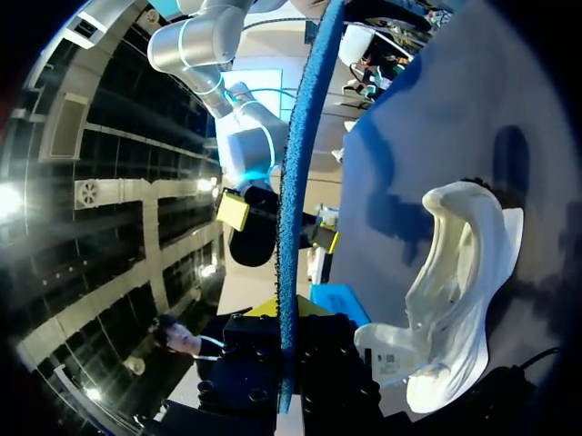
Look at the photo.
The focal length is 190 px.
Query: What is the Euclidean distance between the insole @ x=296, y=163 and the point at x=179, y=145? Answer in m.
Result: 5.761 m
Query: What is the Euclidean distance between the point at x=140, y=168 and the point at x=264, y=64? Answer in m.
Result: 3.572 m
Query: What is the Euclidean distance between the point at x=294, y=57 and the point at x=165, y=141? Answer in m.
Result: 3.960 m
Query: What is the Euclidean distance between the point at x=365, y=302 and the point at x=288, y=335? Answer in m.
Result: 0.515 m
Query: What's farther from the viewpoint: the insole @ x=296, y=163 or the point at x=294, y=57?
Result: the point at x=294, y=57
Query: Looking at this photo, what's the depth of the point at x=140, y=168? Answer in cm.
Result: 332.3 cm
